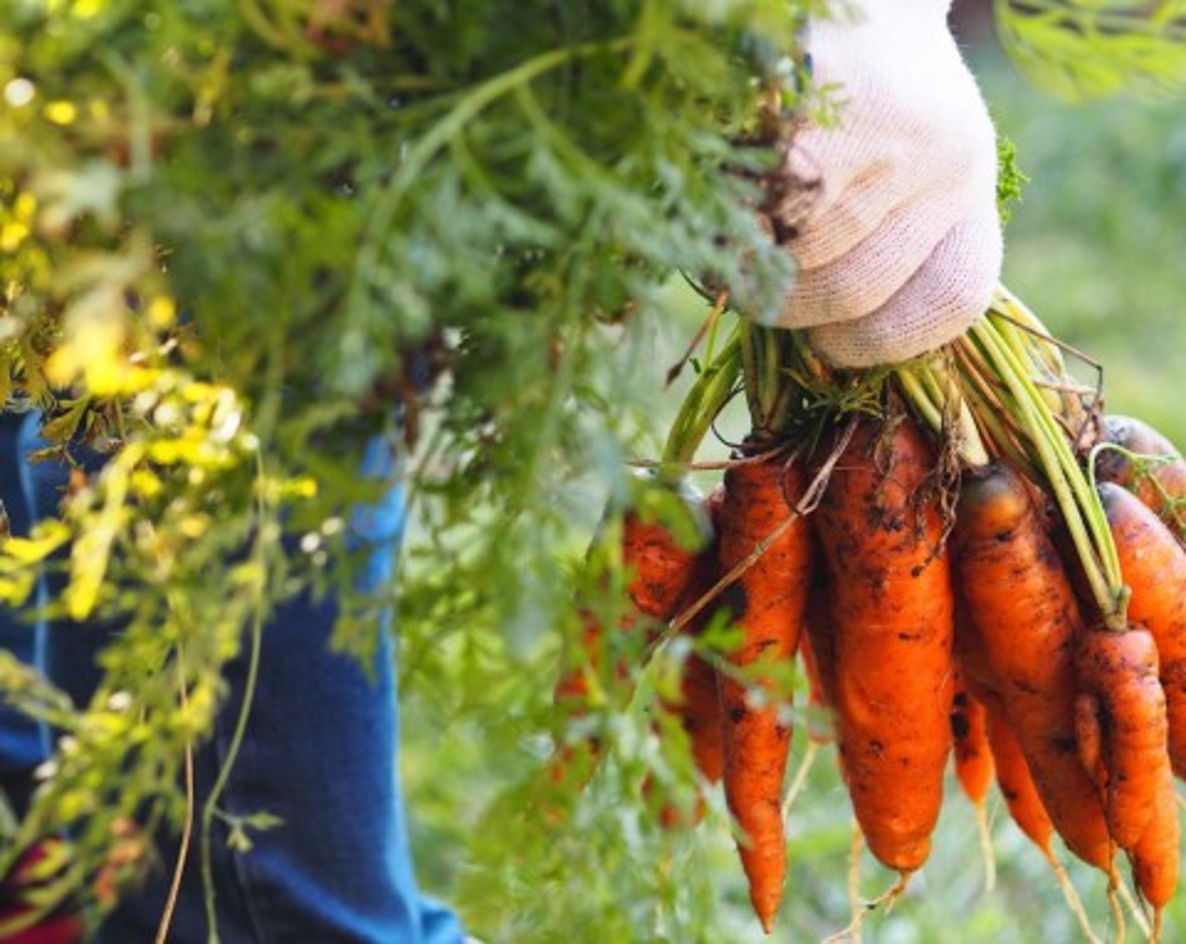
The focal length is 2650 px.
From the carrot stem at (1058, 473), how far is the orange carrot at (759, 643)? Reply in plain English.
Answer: I'd say 11.9cm.
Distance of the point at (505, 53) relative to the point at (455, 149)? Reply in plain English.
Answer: It comes to 3.4cm.
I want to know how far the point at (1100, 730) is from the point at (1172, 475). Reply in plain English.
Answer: About 11.4cm apart.
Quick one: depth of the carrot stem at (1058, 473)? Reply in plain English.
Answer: 91.5cm or so.
